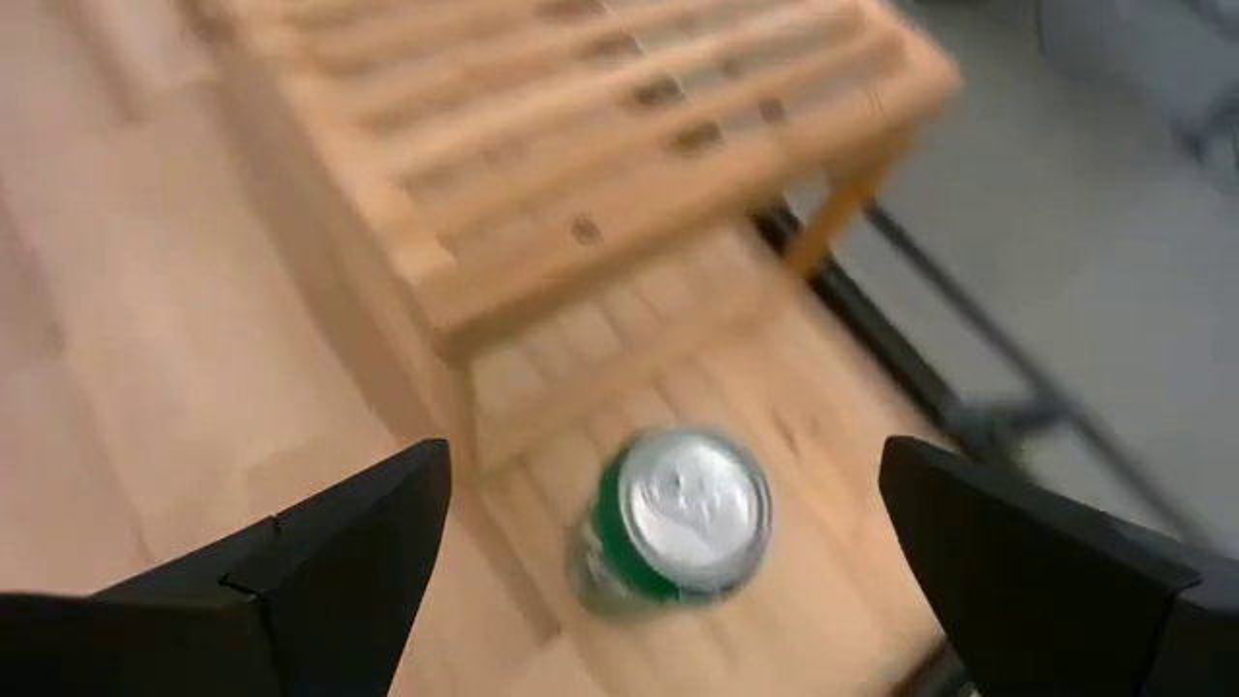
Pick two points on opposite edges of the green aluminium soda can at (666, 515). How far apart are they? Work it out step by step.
Real size ~ 5.8 cm
Edges: (656, 430), (678, 604)
Apparent size = sqrt((678 - 656)**2 + (604 - 430)**2) = 175 px
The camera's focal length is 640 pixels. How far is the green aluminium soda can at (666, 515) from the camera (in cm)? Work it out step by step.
Depth = focal length * real size / apparent size = 640 * 5.8 / 175 = 21.2 cm
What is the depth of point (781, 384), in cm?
37.7
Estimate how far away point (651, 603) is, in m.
0.223
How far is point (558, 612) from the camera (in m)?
0.303
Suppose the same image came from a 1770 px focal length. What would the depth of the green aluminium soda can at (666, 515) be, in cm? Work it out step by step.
Depth = focal length * real size / apparent size = 1770 * 5.8 / 175 = 58.7 cm
